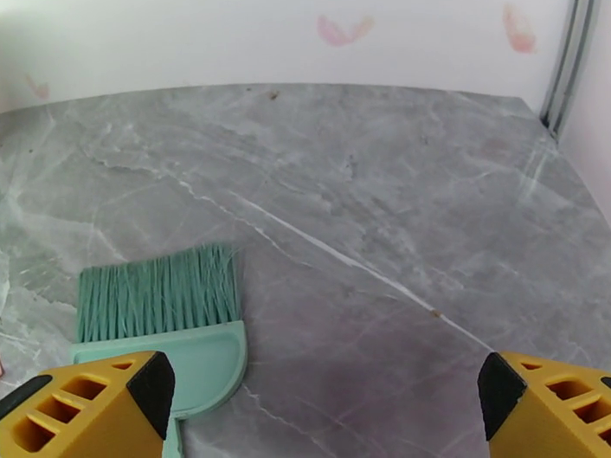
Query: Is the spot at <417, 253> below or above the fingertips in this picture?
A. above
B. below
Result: A.
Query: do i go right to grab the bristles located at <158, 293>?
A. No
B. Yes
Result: A.
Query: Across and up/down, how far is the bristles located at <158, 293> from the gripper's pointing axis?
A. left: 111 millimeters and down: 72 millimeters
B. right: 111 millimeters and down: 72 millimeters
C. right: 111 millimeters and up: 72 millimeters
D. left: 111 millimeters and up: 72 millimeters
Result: A.
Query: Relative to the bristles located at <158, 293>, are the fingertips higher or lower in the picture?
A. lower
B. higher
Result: A.
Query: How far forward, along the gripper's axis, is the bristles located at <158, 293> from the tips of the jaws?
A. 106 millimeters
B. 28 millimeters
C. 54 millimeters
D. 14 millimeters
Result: A.
